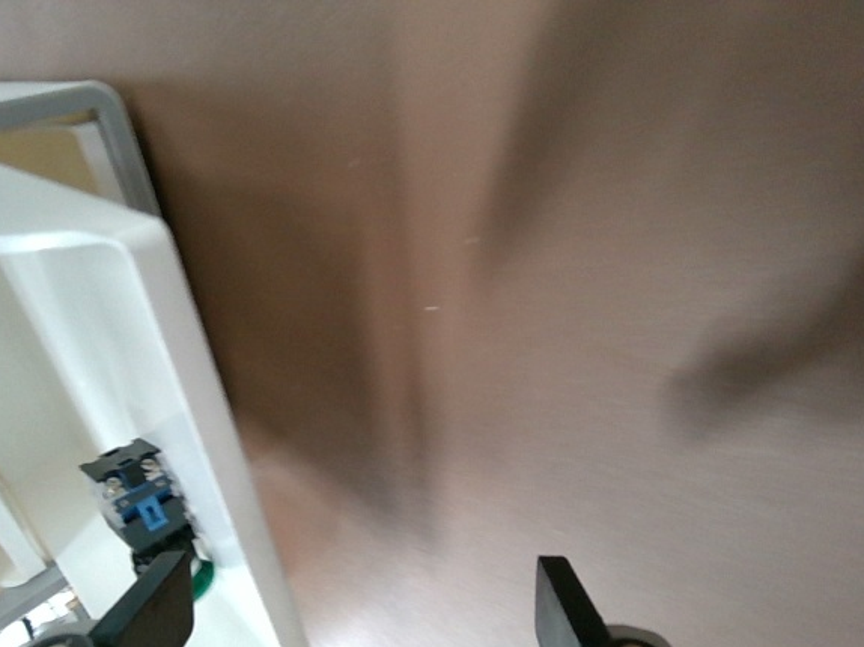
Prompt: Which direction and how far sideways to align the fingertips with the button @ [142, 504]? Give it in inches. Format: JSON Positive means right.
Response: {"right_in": -4.2}

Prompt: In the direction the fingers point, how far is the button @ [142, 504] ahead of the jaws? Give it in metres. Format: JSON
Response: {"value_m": 0.096}

